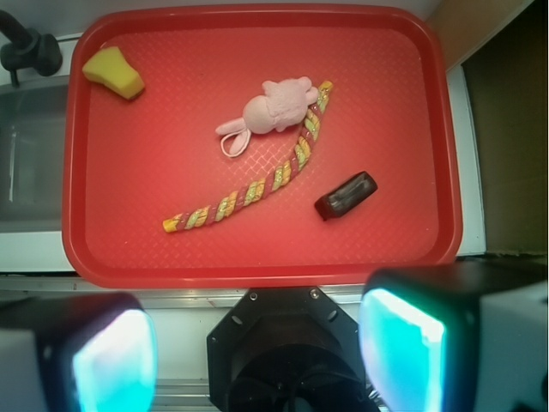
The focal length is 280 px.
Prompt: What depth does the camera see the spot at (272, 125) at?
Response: Maybe 0.281 m.

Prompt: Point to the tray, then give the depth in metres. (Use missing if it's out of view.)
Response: (153, 171), 0.296 m

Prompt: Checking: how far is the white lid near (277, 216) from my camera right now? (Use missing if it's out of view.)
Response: missing

